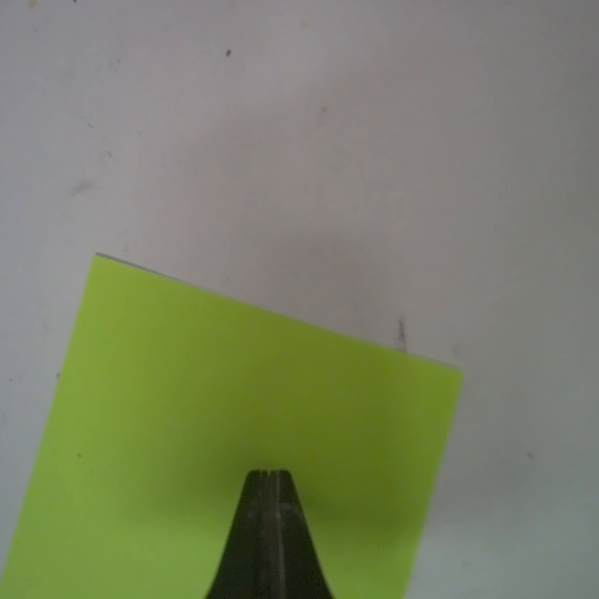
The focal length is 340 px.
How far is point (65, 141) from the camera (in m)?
0.114
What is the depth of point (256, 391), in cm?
10.1
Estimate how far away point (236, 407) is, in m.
0.102
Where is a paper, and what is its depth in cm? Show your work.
Location: (203, 390)
Endpoints: (46, 426), (420, 535)
Apparent size = sqrt((420 - 46)**2 + (535 - 426)**2) = 390 px
Physical size ~ 11.7 cm
Distance = focal length * physical size / apparent size = 340 * 11.7 / 390 = 10.2 cm
